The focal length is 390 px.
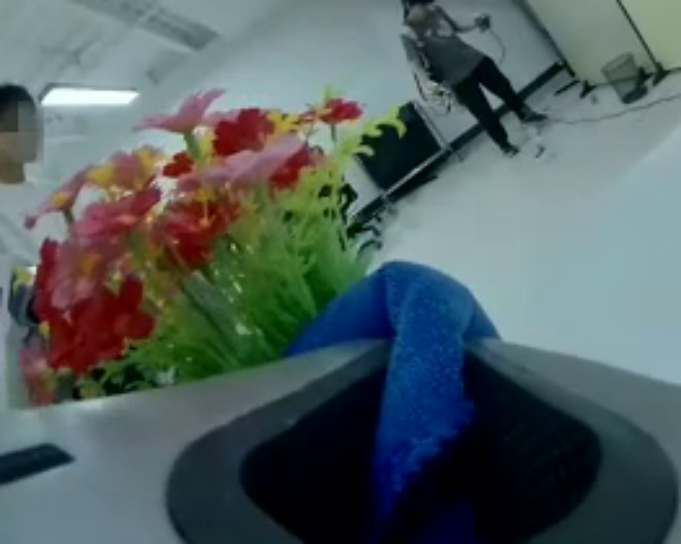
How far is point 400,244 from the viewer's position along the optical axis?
3003 mm

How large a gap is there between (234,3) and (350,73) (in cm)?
136.9

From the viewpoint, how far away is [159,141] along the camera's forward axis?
161.24 inches

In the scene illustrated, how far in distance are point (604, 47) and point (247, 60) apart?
3445 mm

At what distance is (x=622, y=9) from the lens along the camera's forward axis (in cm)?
157.3

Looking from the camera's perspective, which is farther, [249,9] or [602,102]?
[249,9]

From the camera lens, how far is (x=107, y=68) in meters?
3.17

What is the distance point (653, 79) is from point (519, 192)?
1222 millimetres

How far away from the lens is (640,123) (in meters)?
1.62

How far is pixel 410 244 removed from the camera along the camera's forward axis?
2.89 meters

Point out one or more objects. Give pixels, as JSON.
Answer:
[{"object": "blue cloth", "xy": [418, 431]}]

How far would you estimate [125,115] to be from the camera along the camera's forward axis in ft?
13.22

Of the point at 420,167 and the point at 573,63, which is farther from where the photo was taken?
the point at 420,167

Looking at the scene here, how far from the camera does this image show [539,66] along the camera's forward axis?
137.37 inches

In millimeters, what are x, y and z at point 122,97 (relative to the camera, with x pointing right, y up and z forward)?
(-2042, 1429, 3212)

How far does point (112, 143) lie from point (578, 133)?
184.51 inches

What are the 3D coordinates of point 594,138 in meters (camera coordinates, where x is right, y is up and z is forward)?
(1.528, 0.743, 1.935)
